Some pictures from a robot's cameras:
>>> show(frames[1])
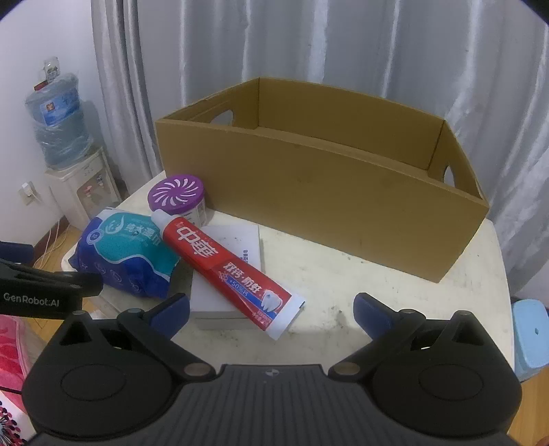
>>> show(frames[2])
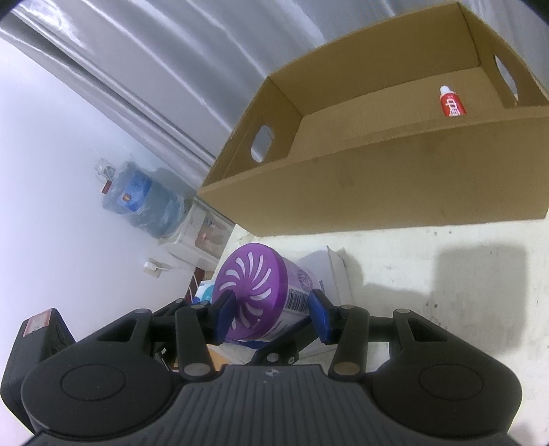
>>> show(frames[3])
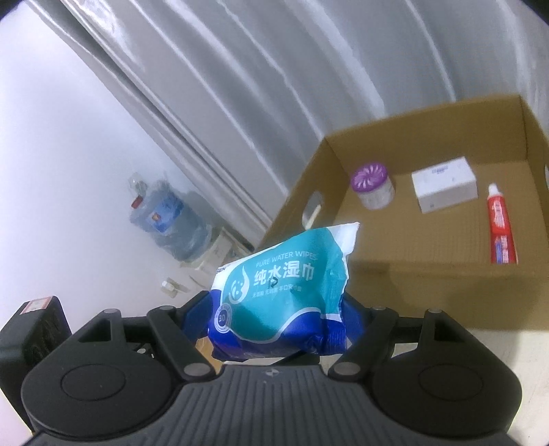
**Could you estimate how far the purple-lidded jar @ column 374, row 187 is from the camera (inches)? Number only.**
15.1

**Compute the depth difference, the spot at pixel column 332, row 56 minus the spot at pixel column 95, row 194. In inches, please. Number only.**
-25.1

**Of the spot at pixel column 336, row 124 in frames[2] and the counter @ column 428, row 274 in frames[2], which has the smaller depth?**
counter @ column 428, row 274 in frames[2]

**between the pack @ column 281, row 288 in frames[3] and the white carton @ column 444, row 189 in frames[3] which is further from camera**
white carton

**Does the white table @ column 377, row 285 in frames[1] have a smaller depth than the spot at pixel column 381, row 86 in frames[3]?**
Yep

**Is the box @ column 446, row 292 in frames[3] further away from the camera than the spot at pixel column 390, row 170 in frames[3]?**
Nope

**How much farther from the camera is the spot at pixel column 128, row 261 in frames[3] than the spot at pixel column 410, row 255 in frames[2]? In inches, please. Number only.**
38.3

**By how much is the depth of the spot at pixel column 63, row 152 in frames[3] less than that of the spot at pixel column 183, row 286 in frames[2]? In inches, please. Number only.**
25.5

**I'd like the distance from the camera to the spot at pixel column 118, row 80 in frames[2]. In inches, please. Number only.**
21.0

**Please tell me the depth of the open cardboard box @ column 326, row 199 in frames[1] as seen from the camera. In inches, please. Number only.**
9.3

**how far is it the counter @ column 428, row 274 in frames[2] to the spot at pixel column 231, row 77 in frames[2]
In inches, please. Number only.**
25.2

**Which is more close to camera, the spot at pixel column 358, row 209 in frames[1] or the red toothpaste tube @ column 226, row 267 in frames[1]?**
red toothpaste tube @ column 226, row 267 in frames[1]

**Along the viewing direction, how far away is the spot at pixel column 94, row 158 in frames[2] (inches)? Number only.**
40.1

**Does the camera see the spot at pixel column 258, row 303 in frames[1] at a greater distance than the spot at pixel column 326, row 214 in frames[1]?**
Nope

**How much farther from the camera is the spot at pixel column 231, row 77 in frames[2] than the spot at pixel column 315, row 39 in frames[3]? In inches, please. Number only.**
8.1

